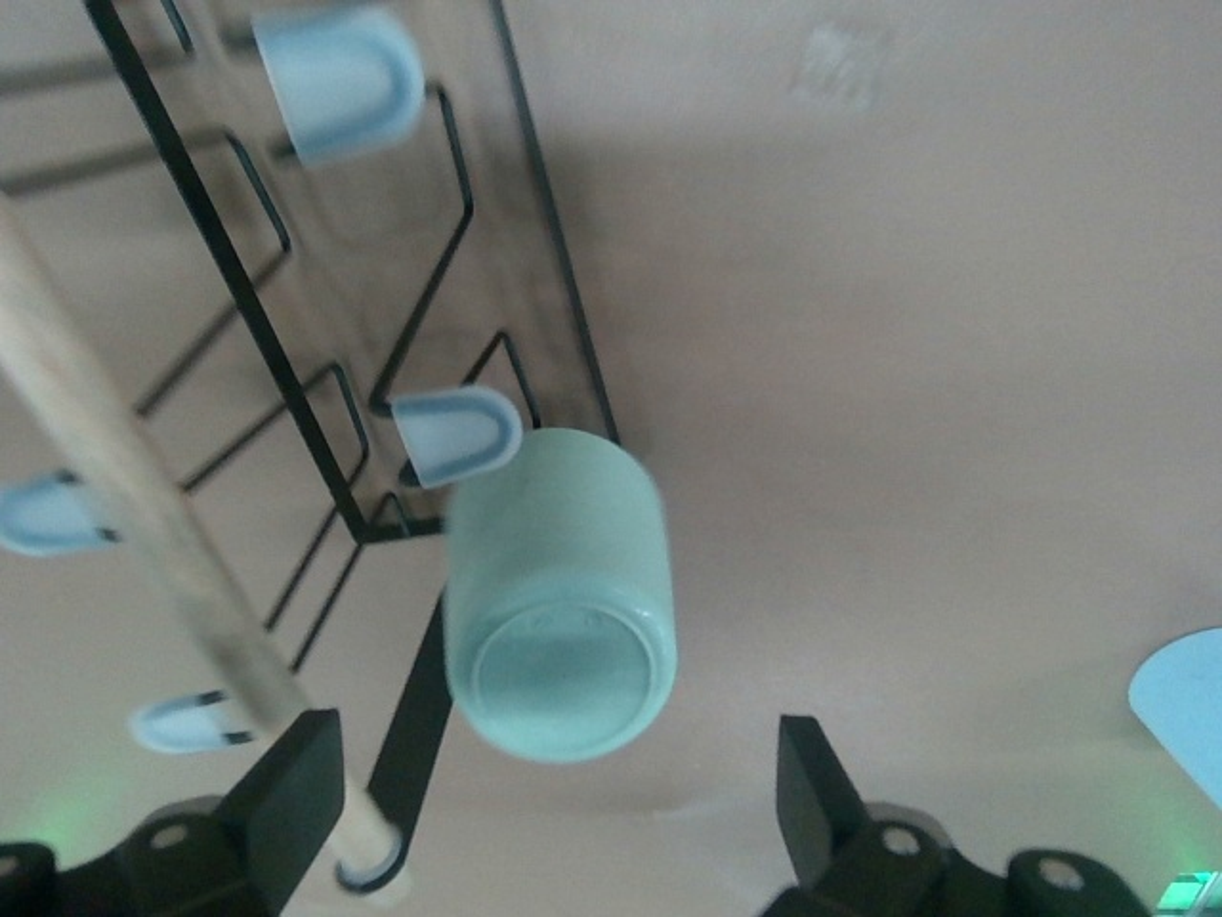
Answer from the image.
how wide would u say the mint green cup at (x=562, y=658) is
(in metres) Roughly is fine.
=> 0.07
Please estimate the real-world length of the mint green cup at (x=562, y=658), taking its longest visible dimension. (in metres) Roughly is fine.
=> 0.11
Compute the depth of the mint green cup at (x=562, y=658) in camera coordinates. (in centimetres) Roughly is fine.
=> 21
